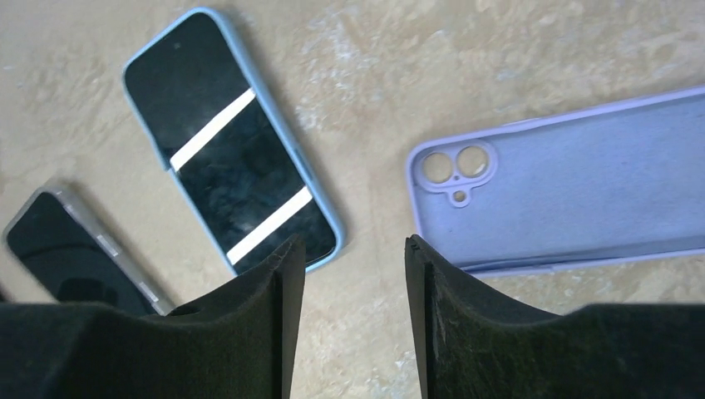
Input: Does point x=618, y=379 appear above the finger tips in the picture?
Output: nope
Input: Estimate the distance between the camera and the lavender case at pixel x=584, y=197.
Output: 17.5 centimeters
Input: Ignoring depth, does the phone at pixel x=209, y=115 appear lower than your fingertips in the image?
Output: nope
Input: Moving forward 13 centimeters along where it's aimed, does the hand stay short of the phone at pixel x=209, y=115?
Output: nope
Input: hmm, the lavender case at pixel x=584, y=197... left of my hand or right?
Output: right
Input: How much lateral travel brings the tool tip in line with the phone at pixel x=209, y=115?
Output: left: 8.0 centimeters
